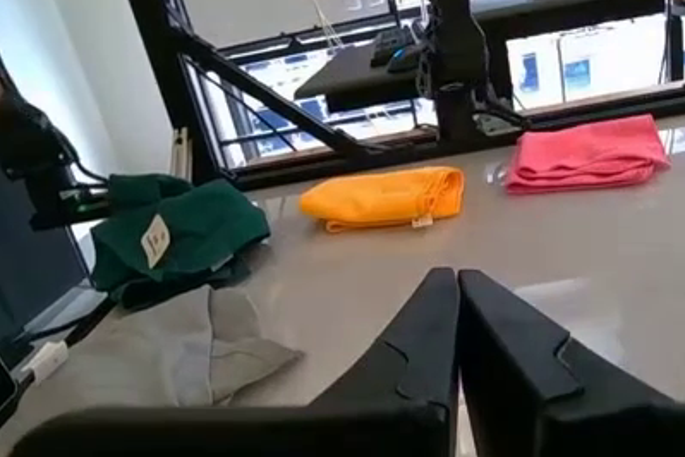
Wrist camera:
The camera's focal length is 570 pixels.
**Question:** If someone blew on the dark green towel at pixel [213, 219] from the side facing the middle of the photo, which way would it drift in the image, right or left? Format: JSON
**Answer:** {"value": "left"}

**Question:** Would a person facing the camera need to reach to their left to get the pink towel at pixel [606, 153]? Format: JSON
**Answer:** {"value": "yes"}

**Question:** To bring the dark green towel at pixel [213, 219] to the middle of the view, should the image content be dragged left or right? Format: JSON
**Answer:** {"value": "right"}

